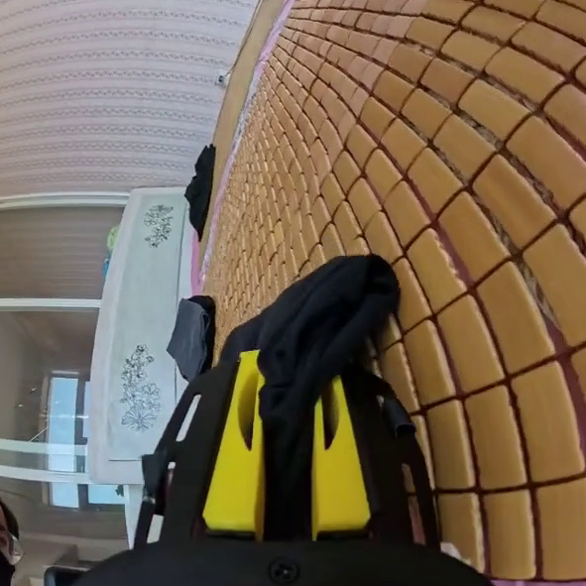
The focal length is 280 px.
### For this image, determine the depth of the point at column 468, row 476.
~0.083 meters

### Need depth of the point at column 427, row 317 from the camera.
~0.123 meters

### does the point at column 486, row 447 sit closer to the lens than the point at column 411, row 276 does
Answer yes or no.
yes

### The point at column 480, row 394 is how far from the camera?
~0.090 meters

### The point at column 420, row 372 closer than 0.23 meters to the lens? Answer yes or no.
yes

